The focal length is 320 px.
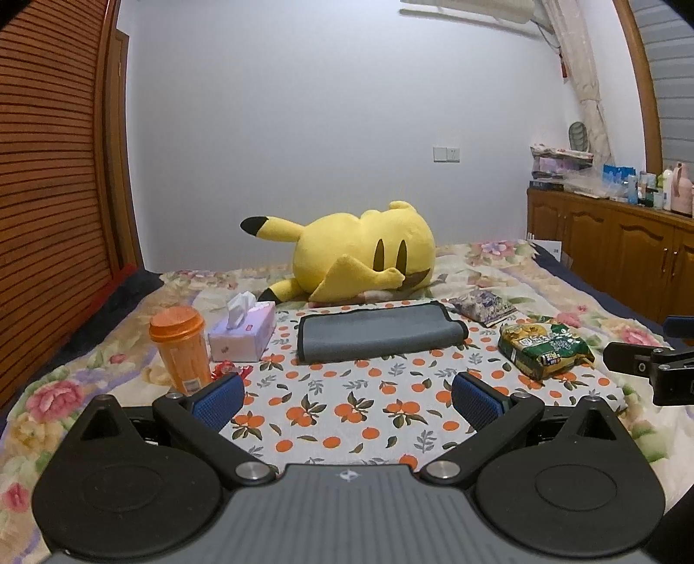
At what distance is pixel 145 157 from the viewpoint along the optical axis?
1.556m

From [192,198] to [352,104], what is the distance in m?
1.083

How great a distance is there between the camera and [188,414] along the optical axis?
82 millimetres

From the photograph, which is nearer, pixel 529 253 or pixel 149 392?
pixel 149 392

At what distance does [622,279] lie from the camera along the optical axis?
1082 mm

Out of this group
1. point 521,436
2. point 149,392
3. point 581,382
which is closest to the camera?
point 521,436

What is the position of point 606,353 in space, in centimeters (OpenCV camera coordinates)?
(16.4, 3.4, 15.7)

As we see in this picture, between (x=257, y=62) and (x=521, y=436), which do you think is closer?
(x=521, y=436)

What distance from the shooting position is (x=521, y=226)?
1.895m

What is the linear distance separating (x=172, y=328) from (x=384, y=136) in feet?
5.496

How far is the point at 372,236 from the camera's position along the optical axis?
0.815 metres

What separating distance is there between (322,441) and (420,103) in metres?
1.870

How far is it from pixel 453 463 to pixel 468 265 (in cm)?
104.1

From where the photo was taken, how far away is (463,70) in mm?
1521

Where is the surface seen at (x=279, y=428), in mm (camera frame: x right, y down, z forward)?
(-88, 158, 371)

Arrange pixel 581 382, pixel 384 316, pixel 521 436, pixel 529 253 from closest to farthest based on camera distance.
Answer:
pixel 521 436, pixel 581 382, pixel 384 316, pixel 529 253

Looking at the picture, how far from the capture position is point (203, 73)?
1412mm

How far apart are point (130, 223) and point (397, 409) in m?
1.944

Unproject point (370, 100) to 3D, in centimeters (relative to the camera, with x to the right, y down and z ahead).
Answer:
(11.2, -113.7, 158.3)

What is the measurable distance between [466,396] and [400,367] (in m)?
0.374

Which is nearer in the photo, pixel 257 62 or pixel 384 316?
pixel 384 316

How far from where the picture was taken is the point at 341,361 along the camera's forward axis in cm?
52.1

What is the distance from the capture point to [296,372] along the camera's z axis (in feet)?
1.624
